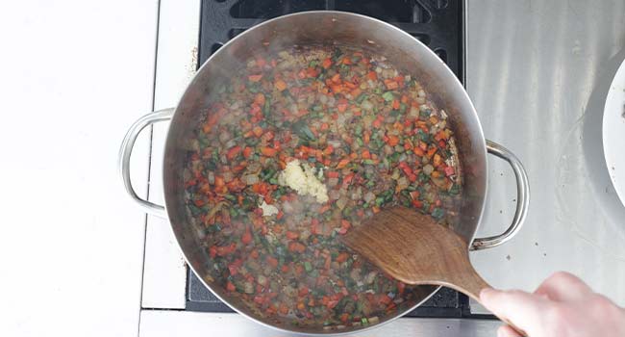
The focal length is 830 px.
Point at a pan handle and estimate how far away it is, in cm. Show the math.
Pixel: (519, 198)
Endpoints: (502, 243), (514, 155)
Size in pixels = √((514 - 502)² + (243 - 155)²) = 89 px
Actual size ≈ 8.8 cm
Depth = focal length · actual size / size in pixels = 830 · 8.8 / 89 = 82.1 cm
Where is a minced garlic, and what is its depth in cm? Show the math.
Pixel: (303, 180)
Endpoints: (285, 168), (327, 196)
Size in pixels = √((327 - 285)² + (196 - 168)²) = 50 px
Actual size ≈ 5.4 cm
Depth = focal length · actual size / size in pixels = 830 · 5.4 / 50 = 89.6 cm
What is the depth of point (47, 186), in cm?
95.3
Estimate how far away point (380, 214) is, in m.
0.89
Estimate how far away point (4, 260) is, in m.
0.94
